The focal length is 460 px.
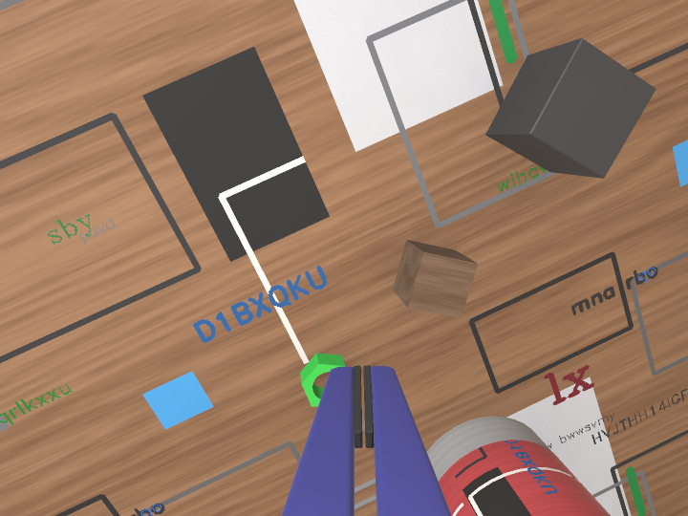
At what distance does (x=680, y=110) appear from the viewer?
0.533 feet

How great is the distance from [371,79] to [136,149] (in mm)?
74

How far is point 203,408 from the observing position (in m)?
0.162

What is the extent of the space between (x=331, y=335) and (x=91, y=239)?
8.3 centimetres

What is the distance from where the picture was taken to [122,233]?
0.144 metres

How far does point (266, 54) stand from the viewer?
13.7 centimetres

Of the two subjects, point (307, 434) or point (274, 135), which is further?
point (307, 434)

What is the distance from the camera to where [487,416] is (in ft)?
0.596

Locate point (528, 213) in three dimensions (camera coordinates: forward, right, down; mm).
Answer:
(163, 65, -16)

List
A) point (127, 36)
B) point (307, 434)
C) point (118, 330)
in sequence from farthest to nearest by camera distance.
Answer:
point (307, 434) > point (118, 330) > point (127, 36)

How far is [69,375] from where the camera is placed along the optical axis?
5.98 inches

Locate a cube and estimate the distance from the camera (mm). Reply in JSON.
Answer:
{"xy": [434, 279], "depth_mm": 144}

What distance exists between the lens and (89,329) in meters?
0.149

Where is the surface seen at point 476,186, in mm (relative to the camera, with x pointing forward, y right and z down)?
(158, 45, -24)

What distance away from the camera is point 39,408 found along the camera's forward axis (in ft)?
0.502

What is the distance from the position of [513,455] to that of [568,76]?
0.122 metres

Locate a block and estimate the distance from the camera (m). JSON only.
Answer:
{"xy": [570, 109], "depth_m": 0.127}

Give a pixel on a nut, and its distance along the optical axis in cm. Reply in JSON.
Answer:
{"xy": [315, 369], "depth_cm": 15.6}

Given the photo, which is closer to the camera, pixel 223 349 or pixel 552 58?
pixel 552 58

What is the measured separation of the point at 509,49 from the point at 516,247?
66 mm
